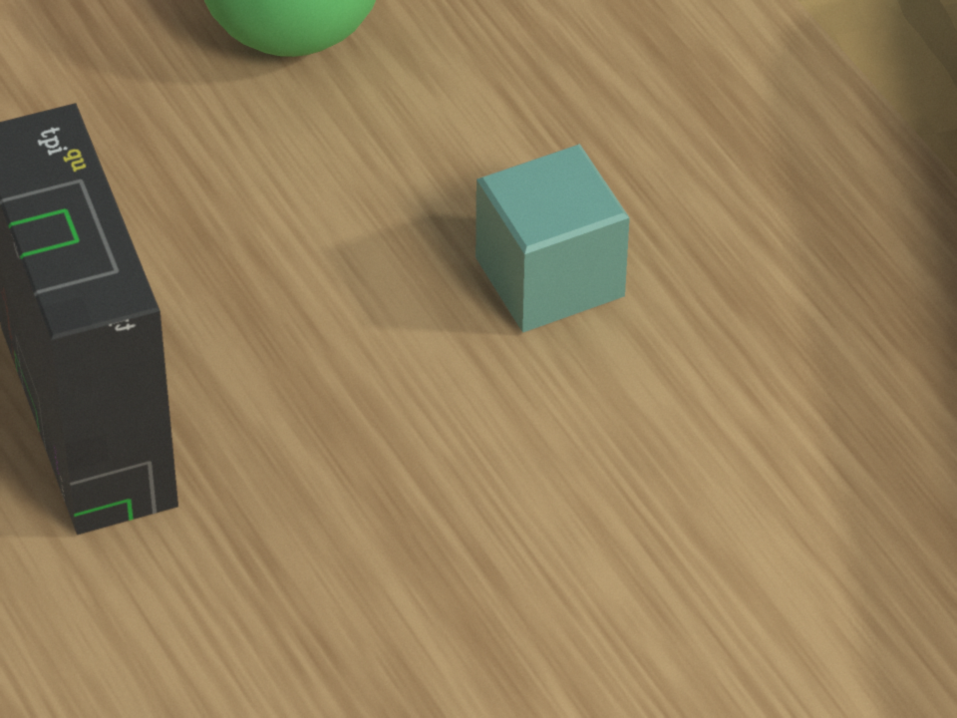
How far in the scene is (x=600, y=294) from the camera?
102.0 centimetres

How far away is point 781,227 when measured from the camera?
1.045 metres

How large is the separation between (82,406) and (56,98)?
174mm

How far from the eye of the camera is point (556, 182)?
1.007 metres

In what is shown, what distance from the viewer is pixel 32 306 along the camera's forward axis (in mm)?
928

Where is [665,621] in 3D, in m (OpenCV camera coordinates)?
(0.050, 0.070, 0.953)

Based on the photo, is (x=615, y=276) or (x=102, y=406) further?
(x=615, y=276)

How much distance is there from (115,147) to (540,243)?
148mm

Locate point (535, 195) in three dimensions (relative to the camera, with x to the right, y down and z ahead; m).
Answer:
(0.016, -0.046, 1.003)

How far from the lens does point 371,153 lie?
1063 millimetres

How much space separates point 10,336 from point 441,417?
12.2 cm

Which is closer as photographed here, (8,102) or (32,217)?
(32,217)

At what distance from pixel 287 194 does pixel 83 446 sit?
139 mm

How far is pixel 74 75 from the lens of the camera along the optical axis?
1.083m

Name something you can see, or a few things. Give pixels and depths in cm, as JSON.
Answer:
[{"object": "block", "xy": [551, 237], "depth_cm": 99.3}]

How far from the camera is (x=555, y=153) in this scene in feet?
3.327

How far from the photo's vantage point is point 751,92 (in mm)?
1081
